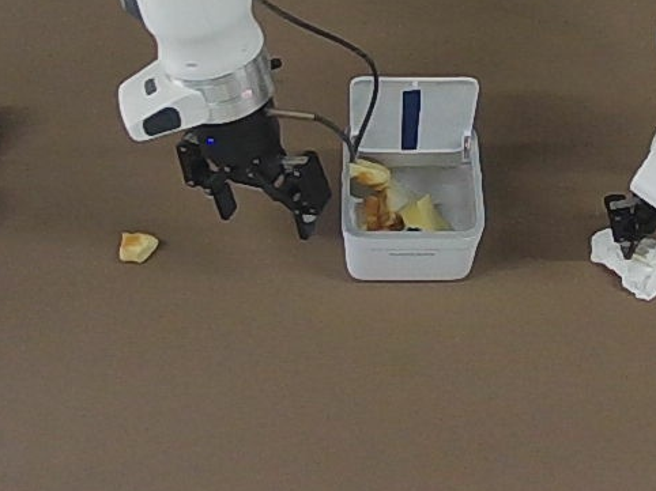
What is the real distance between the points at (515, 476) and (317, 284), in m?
0.292
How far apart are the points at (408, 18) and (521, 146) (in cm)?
26.4
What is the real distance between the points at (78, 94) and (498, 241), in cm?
58.1
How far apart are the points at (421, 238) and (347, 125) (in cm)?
14.1
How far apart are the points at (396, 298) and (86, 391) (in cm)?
34.3
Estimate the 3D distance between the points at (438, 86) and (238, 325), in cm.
34.4
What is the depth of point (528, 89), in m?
1.125
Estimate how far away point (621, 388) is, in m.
0.887
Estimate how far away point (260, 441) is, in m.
0.847
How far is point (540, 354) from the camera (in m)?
0.905
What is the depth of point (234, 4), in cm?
64.8
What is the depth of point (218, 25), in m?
0.644
